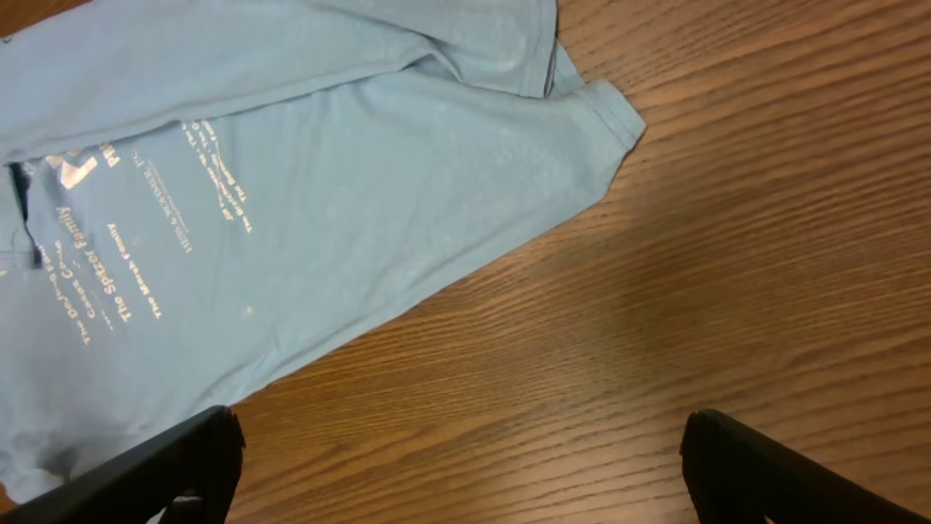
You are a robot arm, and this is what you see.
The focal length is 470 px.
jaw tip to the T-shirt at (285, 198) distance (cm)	27.9
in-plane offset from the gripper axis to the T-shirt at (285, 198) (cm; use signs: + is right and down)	(-12.5, 2.7)
